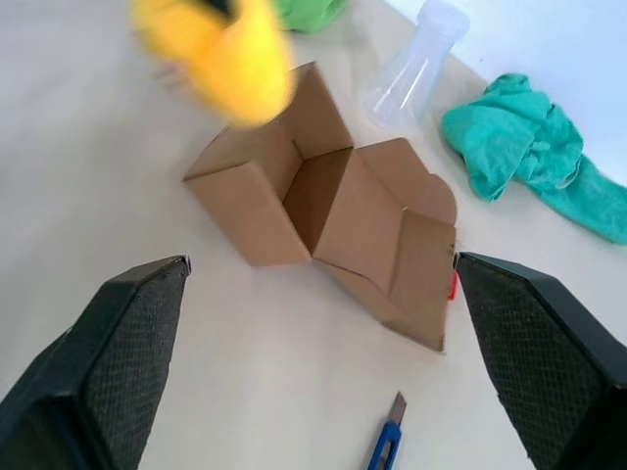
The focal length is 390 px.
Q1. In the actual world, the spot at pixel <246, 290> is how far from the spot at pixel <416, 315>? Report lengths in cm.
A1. Roughly 14.2 centimetres

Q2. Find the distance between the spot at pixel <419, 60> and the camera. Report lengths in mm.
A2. Roughly 442 millimetres

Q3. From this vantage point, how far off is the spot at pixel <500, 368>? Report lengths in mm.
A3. Roughly 81 millimetres

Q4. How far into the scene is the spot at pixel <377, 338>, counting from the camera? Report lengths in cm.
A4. Roughly 30.7 centimetres

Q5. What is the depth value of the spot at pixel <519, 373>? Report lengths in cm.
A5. Roughly 7.4 centimetres

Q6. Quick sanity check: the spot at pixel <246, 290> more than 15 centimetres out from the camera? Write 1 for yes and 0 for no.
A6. 1

